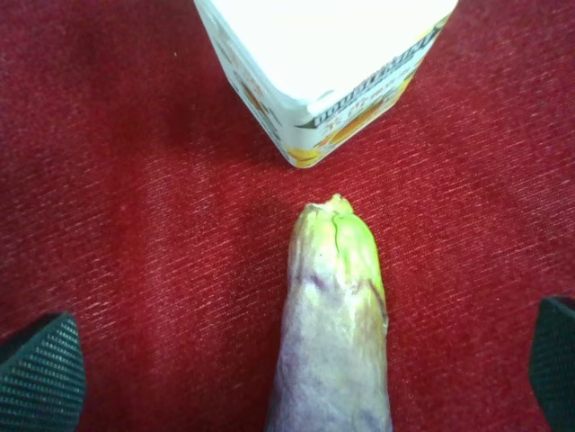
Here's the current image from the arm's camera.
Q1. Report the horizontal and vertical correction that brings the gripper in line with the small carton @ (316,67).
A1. Right by 0.0 inches and up by 2.3 inches

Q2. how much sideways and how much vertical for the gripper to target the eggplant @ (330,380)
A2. Right by 0.2 inches and down by 0.7 inches

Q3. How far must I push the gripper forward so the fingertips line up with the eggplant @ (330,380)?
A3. 0.3 inches

